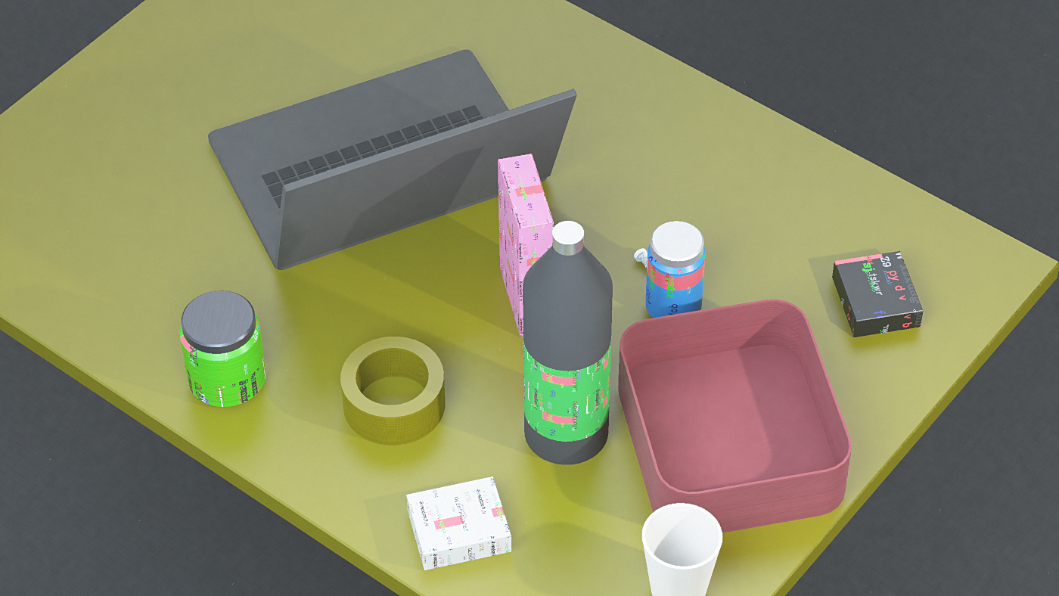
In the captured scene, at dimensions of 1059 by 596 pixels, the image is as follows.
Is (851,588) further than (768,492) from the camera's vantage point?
Yes

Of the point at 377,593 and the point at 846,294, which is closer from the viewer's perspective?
the point at 846,294

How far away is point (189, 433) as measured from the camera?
2742 millimetres

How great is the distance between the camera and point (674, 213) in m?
2.938

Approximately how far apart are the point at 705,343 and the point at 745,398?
75mm

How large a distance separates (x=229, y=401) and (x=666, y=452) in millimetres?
459

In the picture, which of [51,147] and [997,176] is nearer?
[51,147]

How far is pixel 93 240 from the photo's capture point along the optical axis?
2917mm

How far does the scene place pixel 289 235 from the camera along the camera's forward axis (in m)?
2.804

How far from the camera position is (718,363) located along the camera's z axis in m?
2.795

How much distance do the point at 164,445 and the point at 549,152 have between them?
85.4cm

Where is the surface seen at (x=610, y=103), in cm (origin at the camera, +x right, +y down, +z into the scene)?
(9.4, -22.6, 305.0)

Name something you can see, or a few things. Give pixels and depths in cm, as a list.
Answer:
- cup [681, 549]: 260.8 cm
- box [458, 523]: 263.0 cm

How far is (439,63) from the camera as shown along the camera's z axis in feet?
10.096

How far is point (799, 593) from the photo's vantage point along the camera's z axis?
3.330 m

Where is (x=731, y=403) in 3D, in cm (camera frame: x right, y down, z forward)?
(21.3, 11.1, 276.0)

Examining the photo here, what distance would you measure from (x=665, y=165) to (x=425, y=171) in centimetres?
32.5

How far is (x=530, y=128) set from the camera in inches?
110.75
